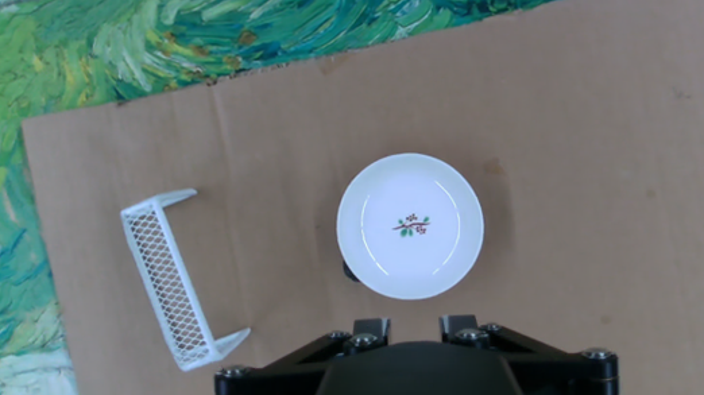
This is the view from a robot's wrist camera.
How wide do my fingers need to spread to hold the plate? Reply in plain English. The plate: about 103 mm.
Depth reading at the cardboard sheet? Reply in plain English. Its depth is about 432 mm.
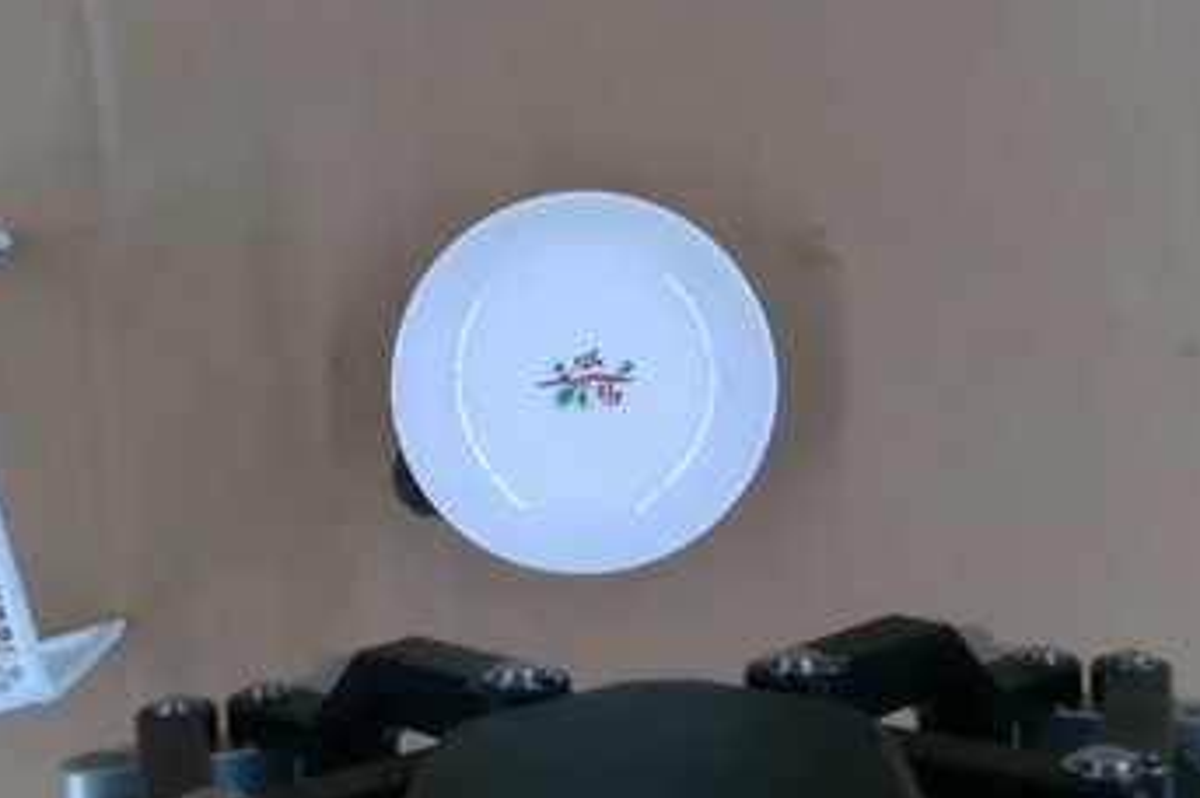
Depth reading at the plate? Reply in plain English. Its depth is about 431 mm.
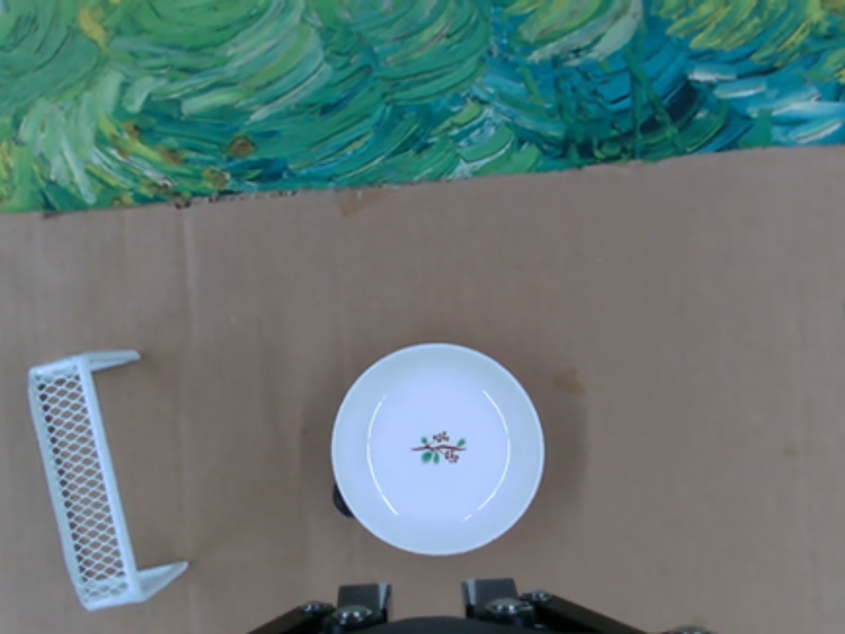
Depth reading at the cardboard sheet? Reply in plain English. Its depth is about 431 mm.
